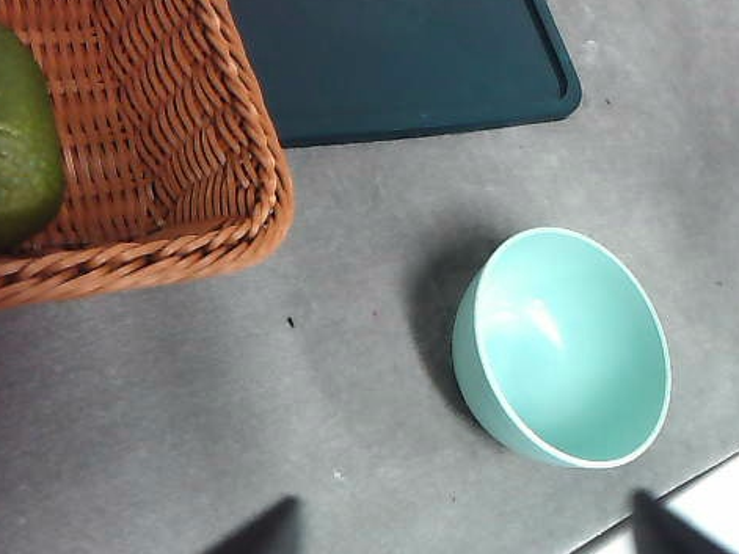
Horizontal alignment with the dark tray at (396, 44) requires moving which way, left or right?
left
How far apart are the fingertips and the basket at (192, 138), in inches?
8.9 inches
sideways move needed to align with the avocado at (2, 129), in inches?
left by 5.9 inches
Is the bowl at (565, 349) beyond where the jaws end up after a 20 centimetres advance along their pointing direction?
yes
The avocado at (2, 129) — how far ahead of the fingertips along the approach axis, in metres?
0.131 metres
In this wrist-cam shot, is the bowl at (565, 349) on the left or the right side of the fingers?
right
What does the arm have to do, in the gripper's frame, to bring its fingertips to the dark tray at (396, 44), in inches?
left by 1.7 inches, then up by 3.4 inches, then forward by 13.3 inches
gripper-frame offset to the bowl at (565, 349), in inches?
right by 2.1 inches, then down by 2.9 inches, then forward by 10.6 inches
